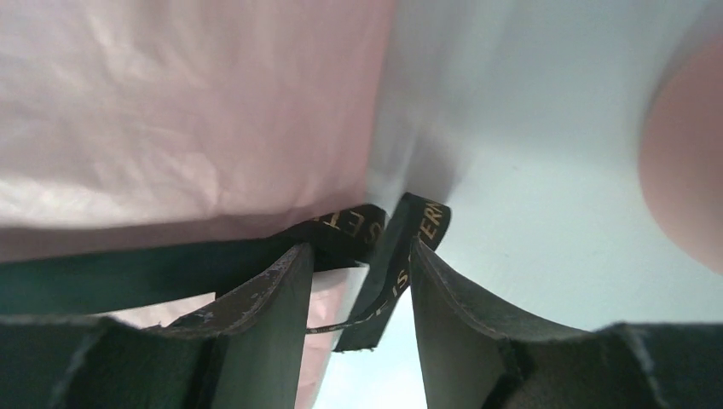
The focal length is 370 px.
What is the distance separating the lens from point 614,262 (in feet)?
0.64

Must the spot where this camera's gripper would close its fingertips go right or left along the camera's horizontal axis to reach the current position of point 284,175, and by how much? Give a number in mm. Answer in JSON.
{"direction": "left", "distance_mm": 33}

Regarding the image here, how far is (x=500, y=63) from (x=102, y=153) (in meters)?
0.17

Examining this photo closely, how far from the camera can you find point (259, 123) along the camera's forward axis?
14.9 cm

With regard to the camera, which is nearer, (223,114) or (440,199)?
(223,114)

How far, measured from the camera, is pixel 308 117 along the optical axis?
0.15 metres

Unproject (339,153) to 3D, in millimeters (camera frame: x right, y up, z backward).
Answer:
(-11, 23, -164)

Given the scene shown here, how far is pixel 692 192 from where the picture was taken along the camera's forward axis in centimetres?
16.3

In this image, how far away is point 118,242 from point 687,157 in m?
0.24

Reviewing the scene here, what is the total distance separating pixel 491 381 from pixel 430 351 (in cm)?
4.8

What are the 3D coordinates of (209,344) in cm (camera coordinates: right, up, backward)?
(-2.1, -1.9, -4.9)

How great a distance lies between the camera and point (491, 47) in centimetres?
17.4

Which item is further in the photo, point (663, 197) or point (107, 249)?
point (663, 197)

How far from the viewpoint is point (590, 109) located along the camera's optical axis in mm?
173

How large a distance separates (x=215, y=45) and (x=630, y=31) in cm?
17.5

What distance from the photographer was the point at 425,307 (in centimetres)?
11.2

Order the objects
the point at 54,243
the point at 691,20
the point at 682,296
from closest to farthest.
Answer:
the point at 54,243 < the point at 691,20 < the point at 682,296

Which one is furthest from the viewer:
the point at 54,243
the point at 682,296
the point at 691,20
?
the point at 682,296

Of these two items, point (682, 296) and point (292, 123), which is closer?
point (292, 123)

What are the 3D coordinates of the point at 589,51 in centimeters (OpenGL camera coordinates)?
(10.3, 7.0, -16.6)

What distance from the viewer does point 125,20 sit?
0.12 meters

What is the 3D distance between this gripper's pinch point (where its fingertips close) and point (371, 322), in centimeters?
5.7

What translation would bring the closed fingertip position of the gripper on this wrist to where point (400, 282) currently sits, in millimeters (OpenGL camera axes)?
(17, -18, -13)

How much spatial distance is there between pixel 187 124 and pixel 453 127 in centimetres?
12.4

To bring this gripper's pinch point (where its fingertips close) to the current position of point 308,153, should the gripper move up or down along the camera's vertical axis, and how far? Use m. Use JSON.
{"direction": "up", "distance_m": 0.039}

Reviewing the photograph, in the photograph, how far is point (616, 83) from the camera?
0.550ft

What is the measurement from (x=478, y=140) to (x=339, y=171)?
0.07m
